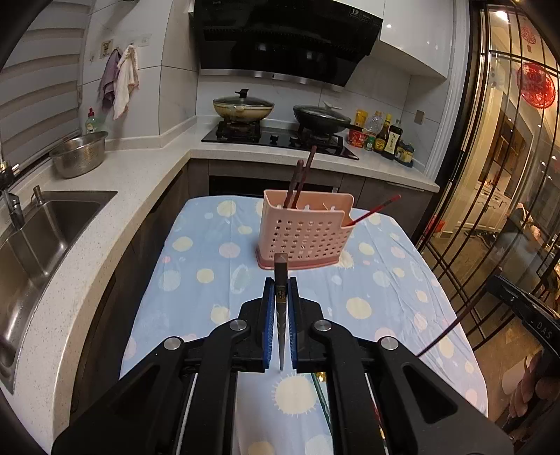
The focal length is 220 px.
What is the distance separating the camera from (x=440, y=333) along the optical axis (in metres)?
0.331

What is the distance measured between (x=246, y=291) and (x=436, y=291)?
18.74 inches

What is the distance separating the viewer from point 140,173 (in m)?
0.557

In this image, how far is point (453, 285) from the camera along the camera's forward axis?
0.903 metres

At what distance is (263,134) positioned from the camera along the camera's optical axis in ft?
3.471

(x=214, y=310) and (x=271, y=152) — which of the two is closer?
(x=214, y=310)

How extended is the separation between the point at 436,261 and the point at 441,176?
0.521 metres

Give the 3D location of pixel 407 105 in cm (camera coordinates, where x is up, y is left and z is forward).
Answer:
(89.1, -92.8, 119.0)

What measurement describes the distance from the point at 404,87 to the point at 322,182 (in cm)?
111.9

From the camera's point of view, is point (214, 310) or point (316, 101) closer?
point (214, 310)

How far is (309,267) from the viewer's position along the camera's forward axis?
44.5cm

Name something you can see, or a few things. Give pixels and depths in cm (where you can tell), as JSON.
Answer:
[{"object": "pink perforated utensil holder", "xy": [303, 231], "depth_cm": 37.9}, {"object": "red chopstick", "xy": [376, 210], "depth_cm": 38.8}, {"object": "sink", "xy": [39, 238]}, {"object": "dark brown chopstick", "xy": [281, 308]}]

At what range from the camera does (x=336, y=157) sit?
94.6 cm

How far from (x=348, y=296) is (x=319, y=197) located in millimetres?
206

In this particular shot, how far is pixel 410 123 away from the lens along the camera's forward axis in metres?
1.197

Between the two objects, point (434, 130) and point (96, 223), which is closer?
point (96, 223)

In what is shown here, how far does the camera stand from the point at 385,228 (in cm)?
63.3

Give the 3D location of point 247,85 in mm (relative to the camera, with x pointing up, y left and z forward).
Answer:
(878, 204, 1114)
